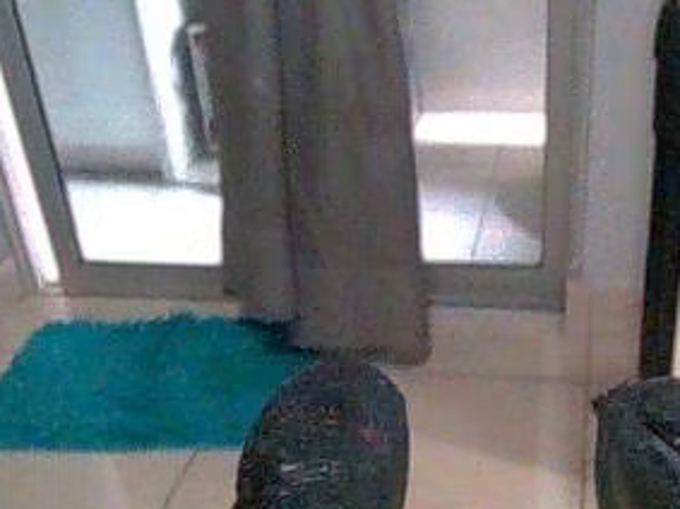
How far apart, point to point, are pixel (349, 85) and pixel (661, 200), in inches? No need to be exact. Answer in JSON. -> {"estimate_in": 26}
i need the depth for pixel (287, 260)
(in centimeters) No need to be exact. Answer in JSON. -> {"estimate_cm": 136}
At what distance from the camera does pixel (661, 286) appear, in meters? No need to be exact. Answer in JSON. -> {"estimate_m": 0.61}
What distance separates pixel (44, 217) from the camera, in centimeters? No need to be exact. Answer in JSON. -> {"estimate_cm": 165}
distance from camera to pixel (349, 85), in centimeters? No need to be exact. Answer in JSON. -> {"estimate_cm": 120}
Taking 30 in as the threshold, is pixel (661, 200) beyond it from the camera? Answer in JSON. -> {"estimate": false}
